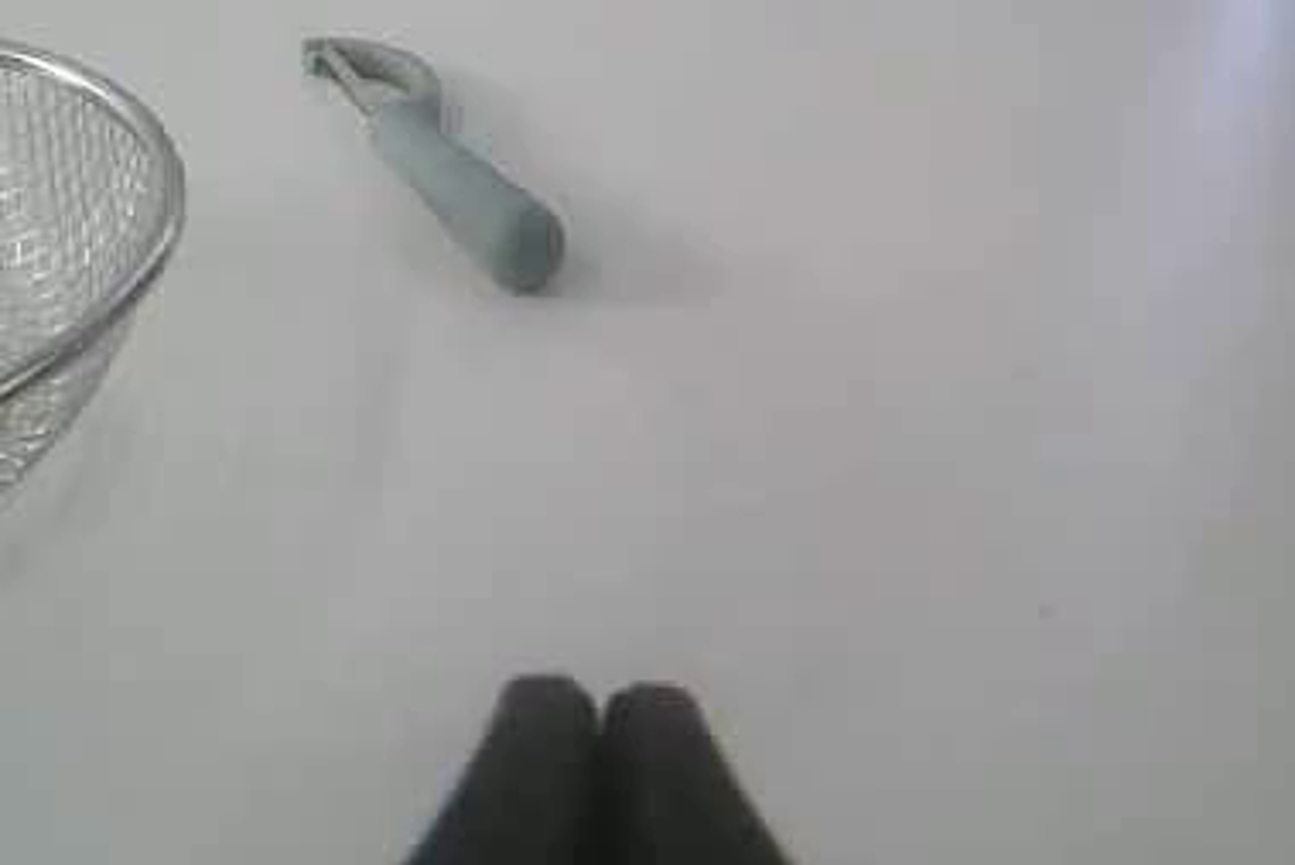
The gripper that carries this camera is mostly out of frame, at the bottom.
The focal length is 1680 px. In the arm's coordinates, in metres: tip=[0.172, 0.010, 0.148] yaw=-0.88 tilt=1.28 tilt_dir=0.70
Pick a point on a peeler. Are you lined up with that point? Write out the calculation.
Peeler: at (442, 158)
Where the gripper would land if it went straight down: below the picture
Gap right in the picture ≈ -0.047 m
Gap up in the picture ≈ 0.348 m
Picture right, in the arm's axes = (cos(yaw), sin(yaw)) = (cos(-0.88), sin(-0.88)) = (0.637, -0.771)
Picture up, in the arm's axes = (-sin(yaw), cos(yaw)) = (0.771, 0.637)
Move = gap right × picture right + gap up × picture up = -0.047 × (0.637, -0.771) + 0.348 × (0.771, 0.637) = (0.238, 0.258) m
New position = tip + move = (0.172, 0.010) + (0.238, 0.258) = (0.410, 0.268) m
Distance to move = √(0.238² + 0.258²) = 0.351 m
Lined up (within 0.02 m)? 0.351 ≥ 0.02, so no
